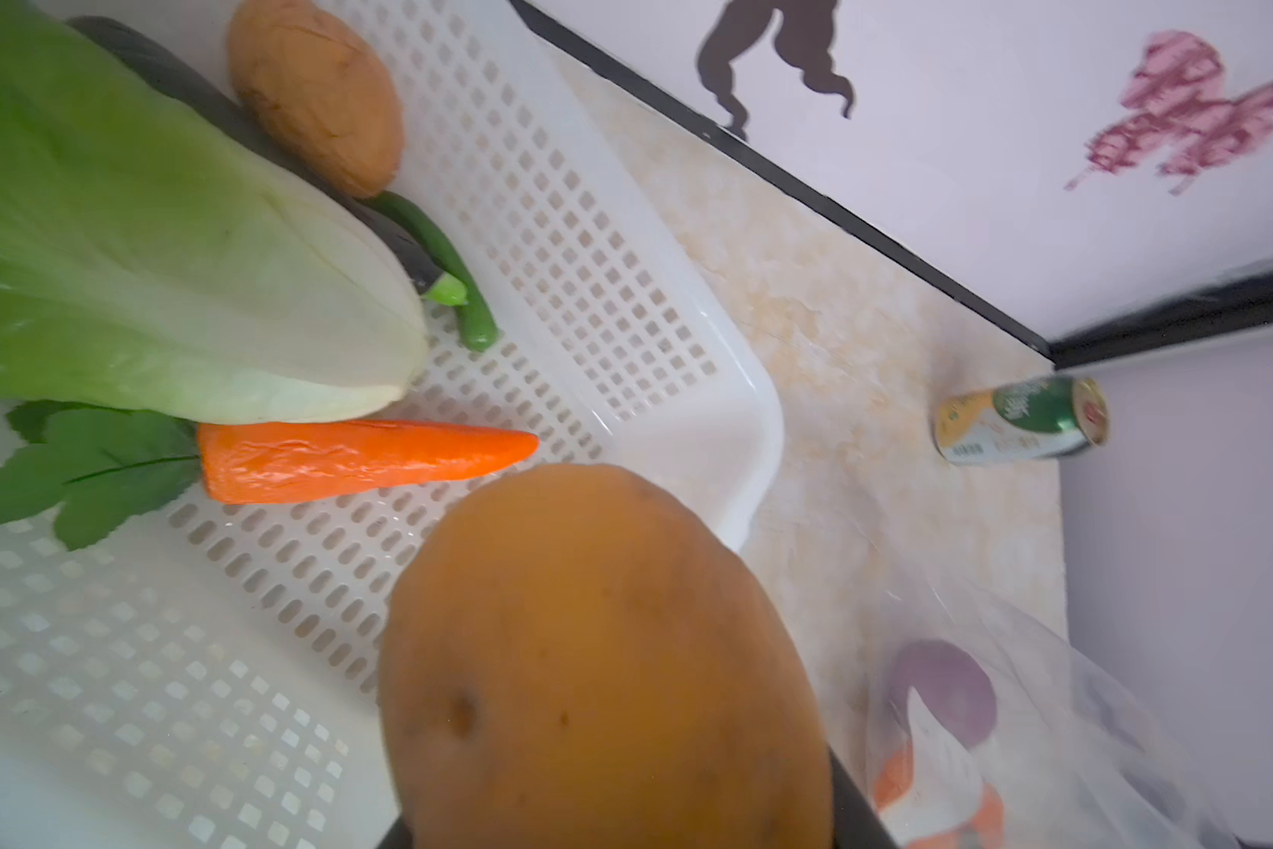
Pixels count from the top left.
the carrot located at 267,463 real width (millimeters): 30
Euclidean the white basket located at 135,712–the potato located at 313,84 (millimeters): 226
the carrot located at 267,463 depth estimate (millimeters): 208
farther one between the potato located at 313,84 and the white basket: potato
